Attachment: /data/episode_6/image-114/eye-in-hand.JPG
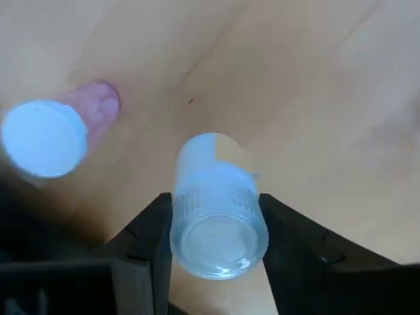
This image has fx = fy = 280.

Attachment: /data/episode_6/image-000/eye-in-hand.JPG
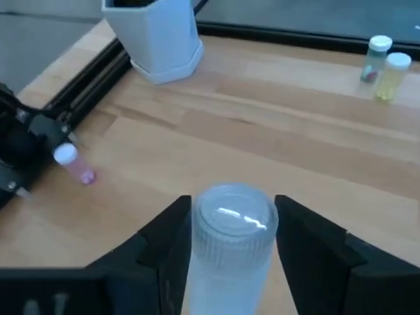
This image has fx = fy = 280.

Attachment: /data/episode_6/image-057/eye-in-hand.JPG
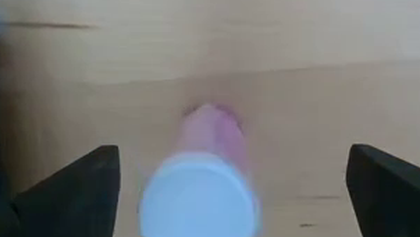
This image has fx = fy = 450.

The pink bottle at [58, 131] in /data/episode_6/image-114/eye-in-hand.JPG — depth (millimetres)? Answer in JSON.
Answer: {"value_mm": 91}
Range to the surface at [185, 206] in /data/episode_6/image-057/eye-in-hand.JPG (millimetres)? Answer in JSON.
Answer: {"value_mm": 100}
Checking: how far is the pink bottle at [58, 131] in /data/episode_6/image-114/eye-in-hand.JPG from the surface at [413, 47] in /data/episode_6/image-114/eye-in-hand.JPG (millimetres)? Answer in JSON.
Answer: {"value_mm": 165}
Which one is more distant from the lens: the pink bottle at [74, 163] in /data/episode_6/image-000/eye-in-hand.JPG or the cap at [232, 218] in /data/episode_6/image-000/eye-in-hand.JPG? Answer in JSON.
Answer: {"value": "pink bottle"}
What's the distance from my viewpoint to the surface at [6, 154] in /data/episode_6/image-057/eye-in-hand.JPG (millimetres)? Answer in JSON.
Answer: {"value_mm": 167}
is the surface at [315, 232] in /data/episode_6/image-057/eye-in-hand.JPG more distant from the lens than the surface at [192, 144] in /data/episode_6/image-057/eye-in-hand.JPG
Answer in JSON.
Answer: {"value": true}
